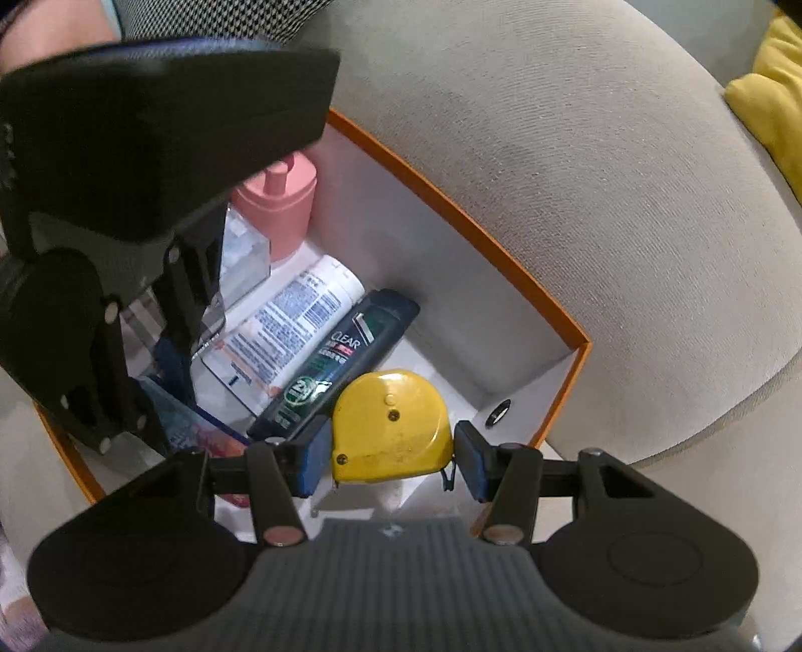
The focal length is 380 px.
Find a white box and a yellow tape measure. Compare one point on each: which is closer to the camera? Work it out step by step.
White box: at (451, 281), depth ≈ 20.7 cm
Yellow tape measure: at (395, 427), depth ≈ 13.0 cm
Compare the depths: 13.0 < 20.7
Closer: yellow tape measure
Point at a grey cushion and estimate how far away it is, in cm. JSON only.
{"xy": [577, 176], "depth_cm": 20.9}
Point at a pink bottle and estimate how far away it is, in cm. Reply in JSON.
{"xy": [280, 205], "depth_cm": 20.7}
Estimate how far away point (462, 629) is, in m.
0.035
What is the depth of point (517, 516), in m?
0.064
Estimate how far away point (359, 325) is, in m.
0.235
